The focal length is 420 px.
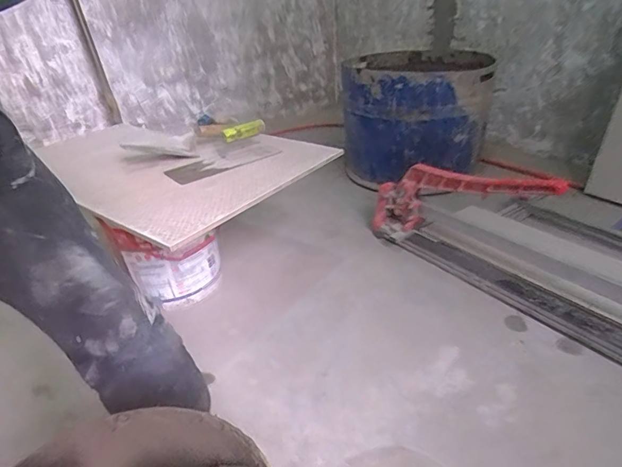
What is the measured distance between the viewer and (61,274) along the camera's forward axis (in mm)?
412

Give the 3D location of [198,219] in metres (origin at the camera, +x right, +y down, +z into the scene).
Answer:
(-0.206, -0.026, 0.764)

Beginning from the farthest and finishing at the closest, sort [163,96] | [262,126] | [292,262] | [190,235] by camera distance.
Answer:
[163,96] > [292,262] > [262,126] > [190,235]

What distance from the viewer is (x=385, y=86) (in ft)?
4.447

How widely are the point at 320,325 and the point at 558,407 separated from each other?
1.686ft

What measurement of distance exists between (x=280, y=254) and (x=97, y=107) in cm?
117.6

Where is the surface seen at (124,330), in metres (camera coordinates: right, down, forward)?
(-0.202, 0.106, 0.454)

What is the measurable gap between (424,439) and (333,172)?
1180 mm

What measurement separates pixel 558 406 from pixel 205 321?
0.781 metres

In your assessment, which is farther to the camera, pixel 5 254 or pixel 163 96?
pixel 163 96

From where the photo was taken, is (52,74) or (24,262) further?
(52,74)

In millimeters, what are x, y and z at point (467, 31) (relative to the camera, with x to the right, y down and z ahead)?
(650, -839, 1732)

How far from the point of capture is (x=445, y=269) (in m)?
1.144

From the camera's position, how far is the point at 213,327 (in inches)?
41.05

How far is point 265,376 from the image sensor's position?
0.911 m

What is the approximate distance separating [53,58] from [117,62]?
0.796 ft

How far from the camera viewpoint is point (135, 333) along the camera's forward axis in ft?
1.525

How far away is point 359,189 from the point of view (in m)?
1.625

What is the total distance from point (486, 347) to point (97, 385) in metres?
0.759

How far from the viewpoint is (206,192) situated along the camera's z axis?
0.871 meters

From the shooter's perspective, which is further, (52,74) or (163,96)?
(163,96)

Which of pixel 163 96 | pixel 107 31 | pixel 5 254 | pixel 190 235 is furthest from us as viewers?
pixel 163 96

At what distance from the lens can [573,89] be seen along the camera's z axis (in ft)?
4.551
